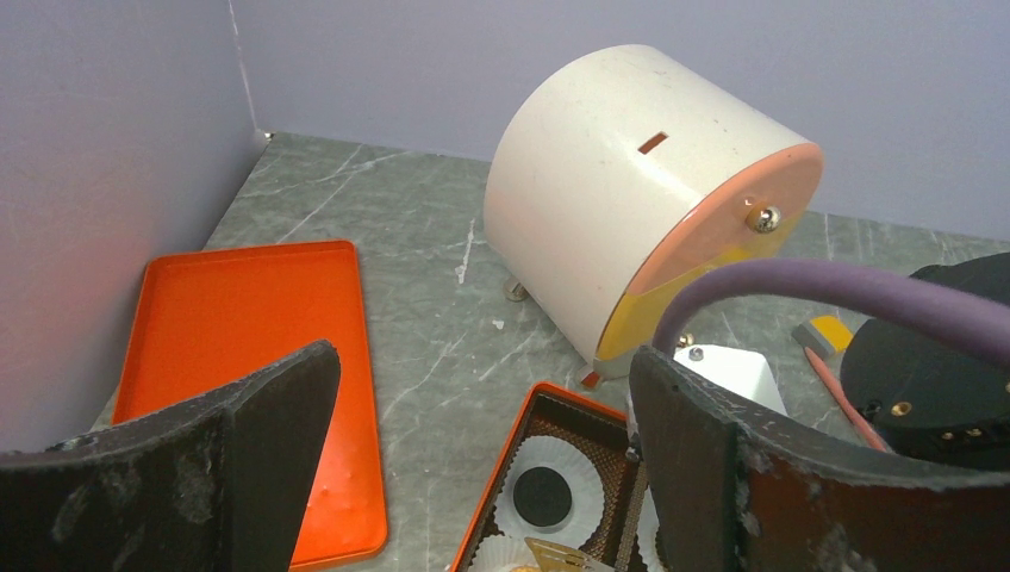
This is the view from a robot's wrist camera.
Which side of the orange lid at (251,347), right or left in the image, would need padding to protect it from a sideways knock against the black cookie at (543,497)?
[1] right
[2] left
[1]
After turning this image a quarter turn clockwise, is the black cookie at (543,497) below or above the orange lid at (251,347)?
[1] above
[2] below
[2]
